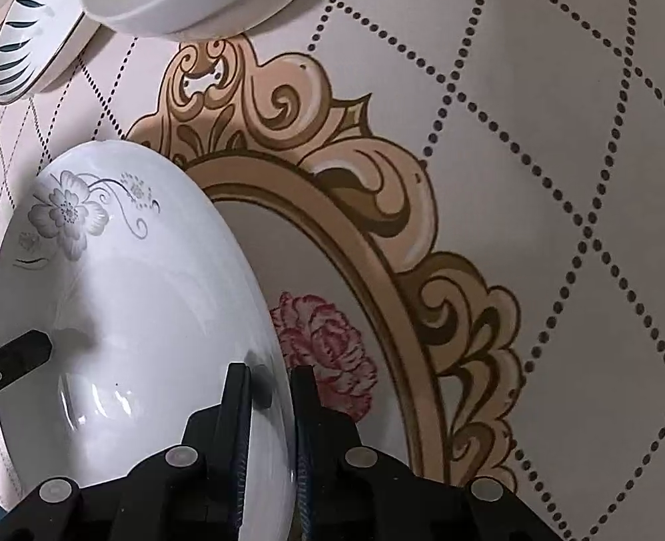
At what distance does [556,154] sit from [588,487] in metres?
0.11

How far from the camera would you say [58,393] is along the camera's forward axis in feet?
0.57

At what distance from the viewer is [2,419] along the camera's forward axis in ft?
0.51

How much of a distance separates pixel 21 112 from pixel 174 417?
274 millimetres

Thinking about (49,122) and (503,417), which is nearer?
(503,417)

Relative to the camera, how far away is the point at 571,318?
0.369 ft

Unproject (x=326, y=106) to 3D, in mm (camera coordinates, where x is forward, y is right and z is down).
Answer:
(145, -1, -61)

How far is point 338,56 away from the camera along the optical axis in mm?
143

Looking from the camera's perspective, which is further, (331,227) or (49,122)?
(49,122)

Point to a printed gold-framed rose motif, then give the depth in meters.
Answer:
(338, 345), 0.141 meters

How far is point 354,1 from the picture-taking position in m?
0.14

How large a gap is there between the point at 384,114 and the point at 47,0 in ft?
1.08

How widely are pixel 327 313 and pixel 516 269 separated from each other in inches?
2.59

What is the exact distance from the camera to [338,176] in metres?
0.14

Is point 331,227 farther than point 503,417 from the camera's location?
Yes

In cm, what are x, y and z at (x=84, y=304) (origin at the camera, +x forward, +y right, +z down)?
(17.0, -11.7, 1.7)

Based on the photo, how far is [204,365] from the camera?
0.14m

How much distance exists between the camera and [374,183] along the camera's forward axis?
0.14 m
